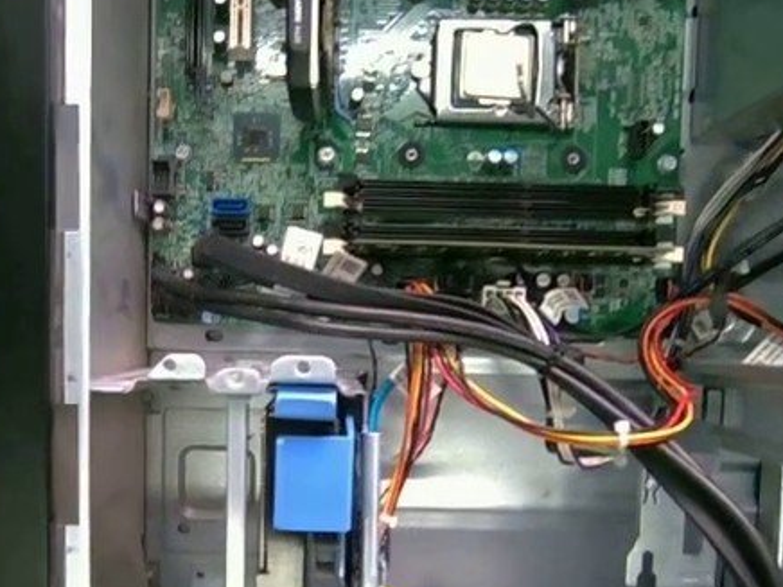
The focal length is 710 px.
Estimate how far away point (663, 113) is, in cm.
32.4
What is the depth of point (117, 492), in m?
0.30
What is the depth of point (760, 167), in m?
0.31
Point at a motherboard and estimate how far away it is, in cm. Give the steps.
Position in the image: (448, 113)
Edges: (153, 131), (679, 141)
Apparent size = sqrt((679 - 153)^2 + (141 - 131)^2) = 526 px
True size ≈ 24.2 cm
Depth = focal length * true size / apparent size = 710 * 24.2 / 526 = 32.7 cm
